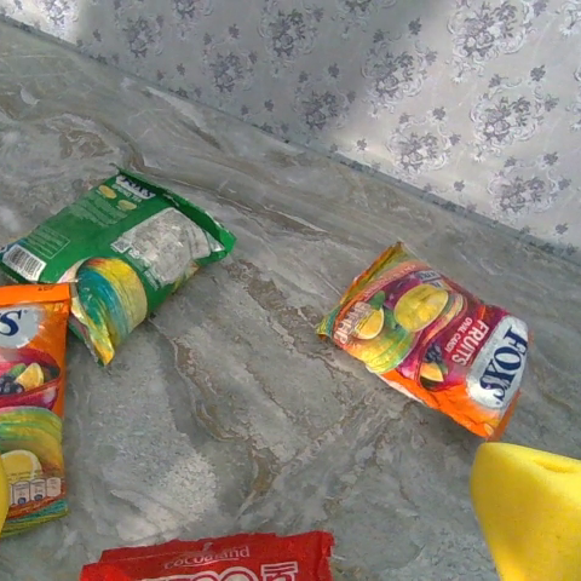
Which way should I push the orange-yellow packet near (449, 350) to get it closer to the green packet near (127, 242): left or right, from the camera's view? Left
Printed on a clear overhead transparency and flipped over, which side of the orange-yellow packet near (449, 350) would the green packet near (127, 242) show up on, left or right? Right
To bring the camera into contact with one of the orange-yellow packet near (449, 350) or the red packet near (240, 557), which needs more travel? The orange-yellow packet
